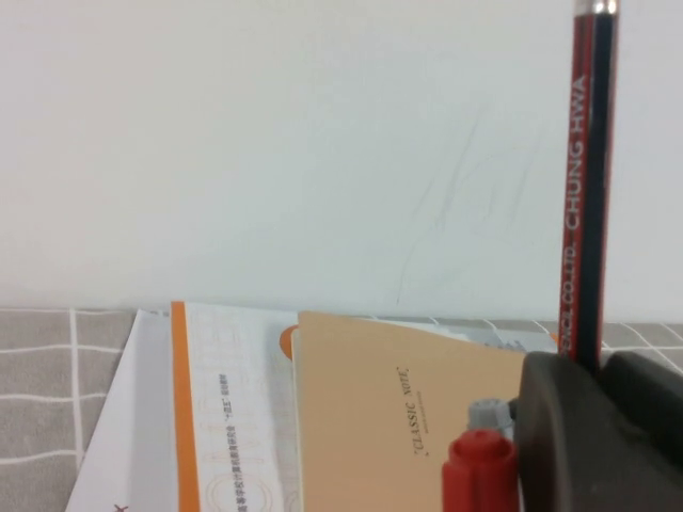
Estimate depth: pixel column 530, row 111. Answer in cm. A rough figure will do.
42 cm.

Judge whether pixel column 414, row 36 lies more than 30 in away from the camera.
Nope.

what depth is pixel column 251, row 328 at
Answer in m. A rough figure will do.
0.39 m.

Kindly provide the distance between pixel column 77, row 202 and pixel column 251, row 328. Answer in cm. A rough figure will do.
12 cm.

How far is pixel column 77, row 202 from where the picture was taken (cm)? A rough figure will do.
36 cm.

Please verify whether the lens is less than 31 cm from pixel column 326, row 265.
Nope.

